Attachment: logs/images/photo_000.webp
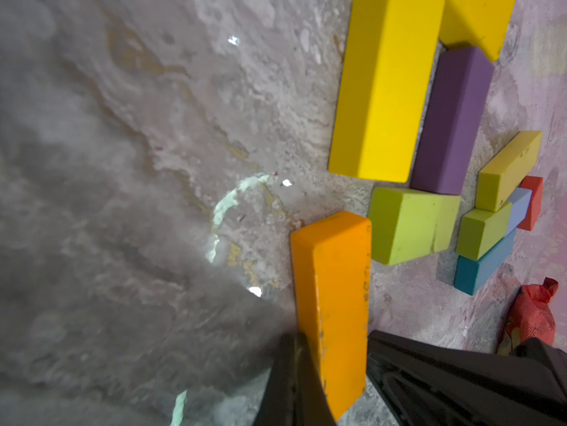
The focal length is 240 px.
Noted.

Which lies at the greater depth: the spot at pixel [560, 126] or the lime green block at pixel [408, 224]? The spot at pixel [560, 126].
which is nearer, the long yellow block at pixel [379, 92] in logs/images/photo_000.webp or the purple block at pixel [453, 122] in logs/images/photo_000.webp The long yellow block.
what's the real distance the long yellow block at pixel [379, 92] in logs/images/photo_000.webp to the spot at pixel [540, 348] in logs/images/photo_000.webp 5.9 inches.
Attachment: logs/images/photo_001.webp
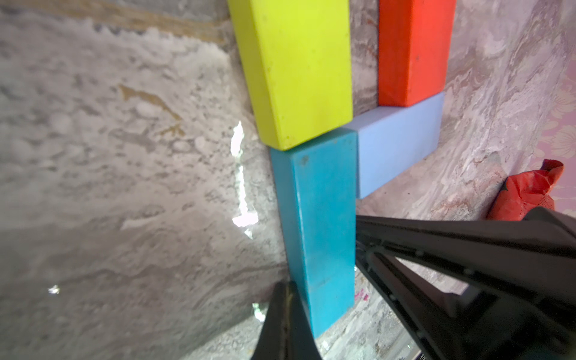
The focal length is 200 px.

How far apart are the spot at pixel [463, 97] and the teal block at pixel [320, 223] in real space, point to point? 5.7 inches.
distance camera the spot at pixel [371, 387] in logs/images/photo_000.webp 6.0 inches.
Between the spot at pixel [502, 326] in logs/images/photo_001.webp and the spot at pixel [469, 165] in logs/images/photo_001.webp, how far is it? 6.2 inches.
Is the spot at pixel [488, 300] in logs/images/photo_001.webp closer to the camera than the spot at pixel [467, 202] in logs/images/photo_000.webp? Yep.
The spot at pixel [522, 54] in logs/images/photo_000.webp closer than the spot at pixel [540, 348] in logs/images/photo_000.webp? Nope.
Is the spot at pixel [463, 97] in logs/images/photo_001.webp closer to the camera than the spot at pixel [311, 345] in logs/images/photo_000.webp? Nope.
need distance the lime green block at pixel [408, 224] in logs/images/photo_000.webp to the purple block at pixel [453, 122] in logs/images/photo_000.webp 1.9 inches.
